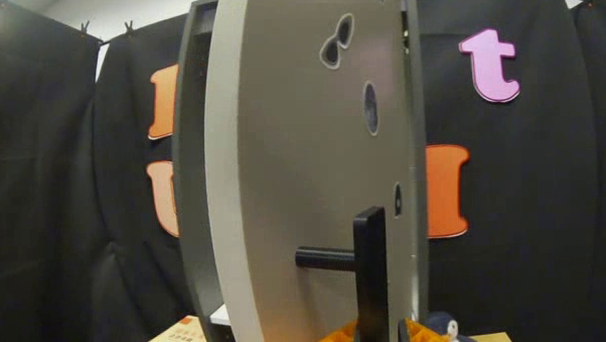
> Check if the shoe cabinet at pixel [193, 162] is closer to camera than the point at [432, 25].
Yes.
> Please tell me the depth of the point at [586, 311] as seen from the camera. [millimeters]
655 millimeters.
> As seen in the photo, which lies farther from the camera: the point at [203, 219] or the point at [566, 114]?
The point at [566, 114].
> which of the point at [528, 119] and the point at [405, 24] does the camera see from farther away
The point at [528, 119].
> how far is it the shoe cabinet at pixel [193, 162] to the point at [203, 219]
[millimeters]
106 millimeters.
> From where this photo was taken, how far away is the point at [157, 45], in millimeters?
1109 millimeters.
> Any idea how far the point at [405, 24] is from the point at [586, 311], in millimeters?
1074 millimeters.
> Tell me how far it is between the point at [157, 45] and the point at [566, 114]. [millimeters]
1420 millimeters.
